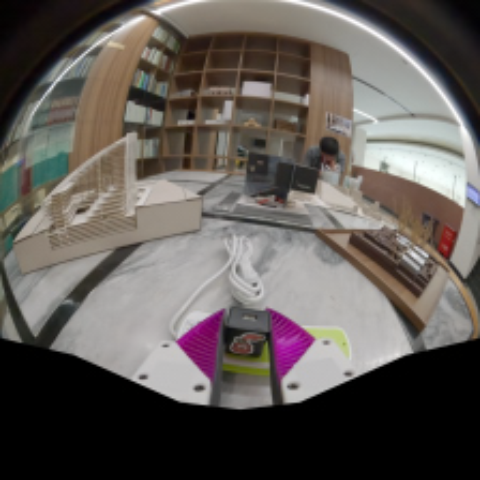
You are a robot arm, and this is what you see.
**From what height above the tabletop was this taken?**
About 206 millimetres.

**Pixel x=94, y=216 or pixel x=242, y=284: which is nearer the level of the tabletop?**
Pixel x=242, y=284.

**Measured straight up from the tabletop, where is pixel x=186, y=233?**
About 0 millimetres.

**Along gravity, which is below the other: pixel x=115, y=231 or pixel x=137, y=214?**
Pixel x=115, y=231.

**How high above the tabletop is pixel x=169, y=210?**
About 66 millimetres.

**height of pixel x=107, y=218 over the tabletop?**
About 75 millimetres.

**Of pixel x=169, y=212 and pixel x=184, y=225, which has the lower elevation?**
Pixel x=184, y=225.

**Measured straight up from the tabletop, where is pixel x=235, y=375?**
About 0 millimetres.

